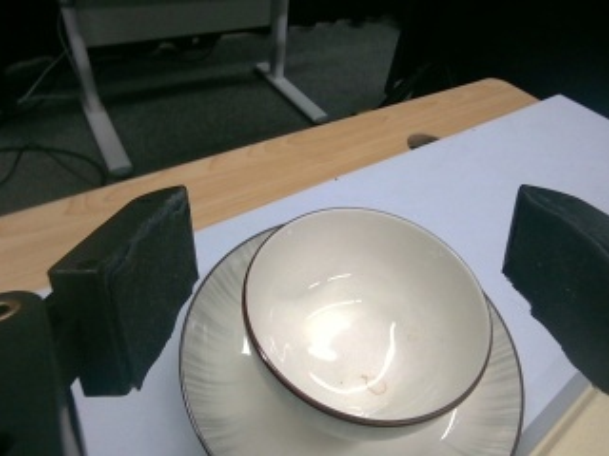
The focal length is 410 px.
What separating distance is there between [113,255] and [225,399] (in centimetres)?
16.6

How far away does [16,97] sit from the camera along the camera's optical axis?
1.578 metres

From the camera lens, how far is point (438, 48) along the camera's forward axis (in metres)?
1.252

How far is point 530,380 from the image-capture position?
24.5 centimetres

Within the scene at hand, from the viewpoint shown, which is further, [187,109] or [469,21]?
[187,109]

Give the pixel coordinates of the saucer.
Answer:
(208, 352)

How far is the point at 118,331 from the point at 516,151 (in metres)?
0.462

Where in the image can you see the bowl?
(368, 314)

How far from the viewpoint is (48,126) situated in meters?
1.504

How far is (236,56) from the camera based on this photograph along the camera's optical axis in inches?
80.97

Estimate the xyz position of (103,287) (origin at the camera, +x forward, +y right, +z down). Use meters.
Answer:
(0.063, -0.030, 0.009)

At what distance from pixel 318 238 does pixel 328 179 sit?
17.7 cm

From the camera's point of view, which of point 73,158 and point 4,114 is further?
point 4,114

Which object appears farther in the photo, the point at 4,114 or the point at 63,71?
the point at 63,71

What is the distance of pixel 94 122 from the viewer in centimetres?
147.2

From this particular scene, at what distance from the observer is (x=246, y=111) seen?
5.593 feet

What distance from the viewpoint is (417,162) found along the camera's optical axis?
1.307 ft

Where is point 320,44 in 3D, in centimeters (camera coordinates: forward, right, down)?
(223.1, 9.0, -99.5)

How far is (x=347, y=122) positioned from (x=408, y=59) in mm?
1061
